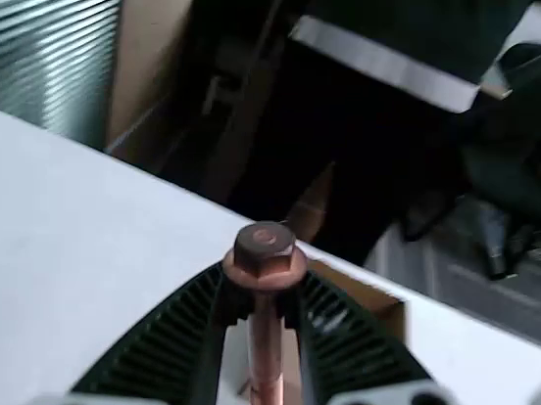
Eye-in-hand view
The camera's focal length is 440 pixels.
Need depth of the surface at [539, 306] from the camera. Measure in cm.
~180.9 centimeters

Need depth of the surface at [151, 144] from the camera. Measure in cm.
~162.9 centimeters

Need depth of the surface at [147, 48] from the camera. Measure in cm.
~125.8 centimeters

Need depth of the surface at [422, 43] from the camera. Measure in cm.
~72.2 centimeters

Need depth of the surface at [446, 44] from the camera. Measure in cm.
~71.8 centimeters

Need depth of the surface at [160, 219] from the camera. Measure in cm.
~53.3 centimeters

